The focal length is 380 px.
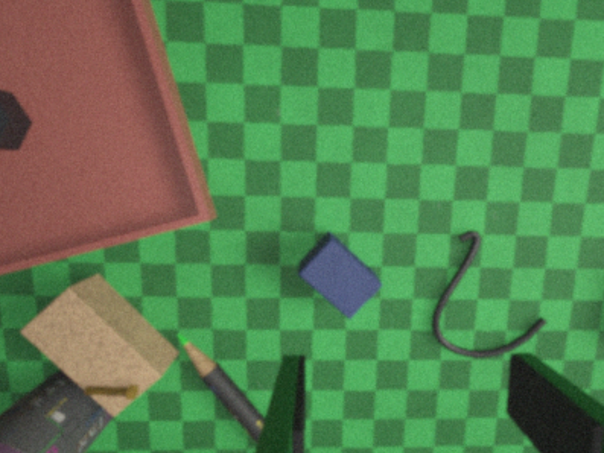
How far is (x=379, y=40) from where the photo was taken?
26.5 cm

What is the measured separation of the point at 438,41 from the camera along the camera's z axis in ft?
0.866

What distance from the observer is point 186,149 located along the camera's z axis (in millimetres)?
260

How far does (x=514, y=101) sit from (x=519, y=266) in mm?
126

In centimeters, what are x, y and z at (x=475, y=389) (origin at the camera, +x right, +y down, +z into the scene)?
(14.6, 13.7, 30.0)

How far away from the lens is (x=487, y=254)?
0.284 m

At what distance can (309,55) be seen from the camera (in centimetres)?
26.8

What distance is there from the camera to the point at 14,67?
0.893 ft

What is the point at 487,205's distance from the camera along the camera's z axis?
27.9 centimetres

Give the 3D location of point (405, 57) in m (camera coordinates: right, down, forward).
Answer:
(0.075, -0.121, 0.266)

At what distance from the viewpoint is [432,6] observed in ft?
0.856
